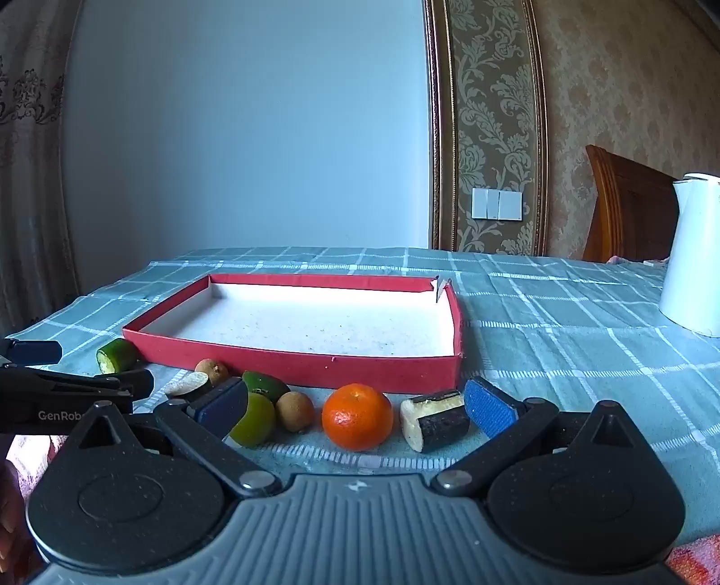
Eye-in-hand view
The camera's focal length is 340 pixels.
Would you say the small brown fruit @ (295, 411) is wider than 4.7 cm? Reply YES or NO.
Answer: NO
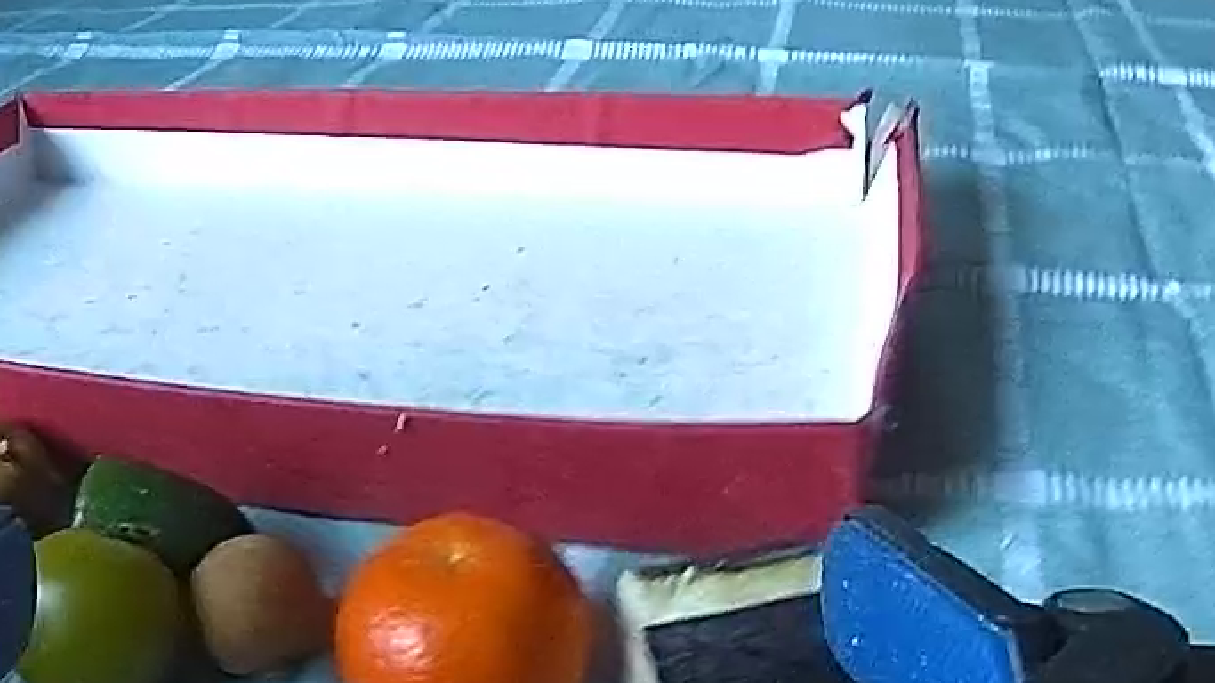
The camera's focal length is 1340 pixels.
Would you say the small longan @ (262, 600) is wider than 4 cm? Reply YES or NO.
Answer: NO
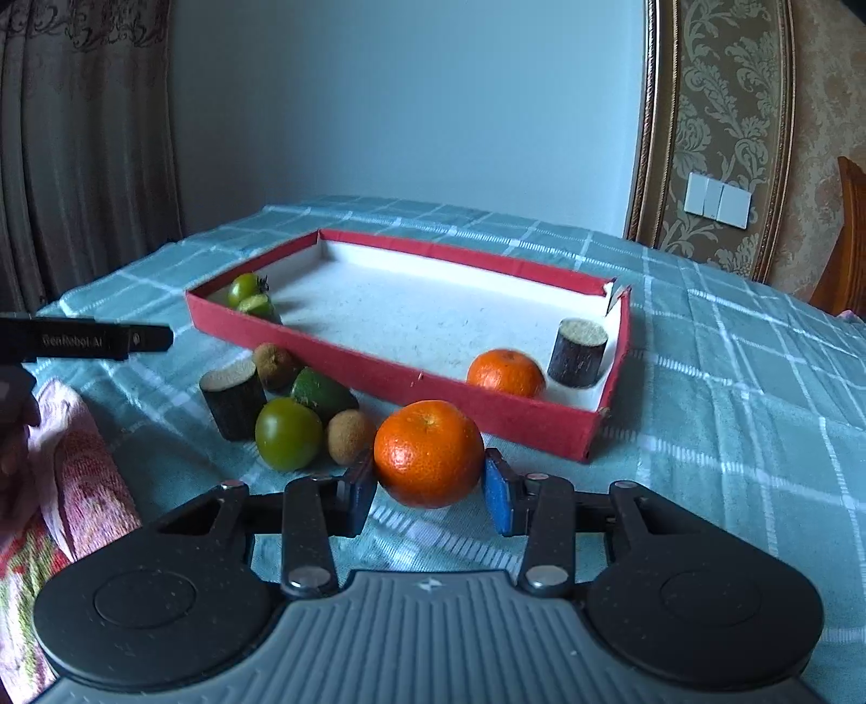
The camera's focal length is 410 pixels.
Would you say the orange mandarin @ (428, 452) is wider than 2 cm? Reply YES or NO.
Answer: YES
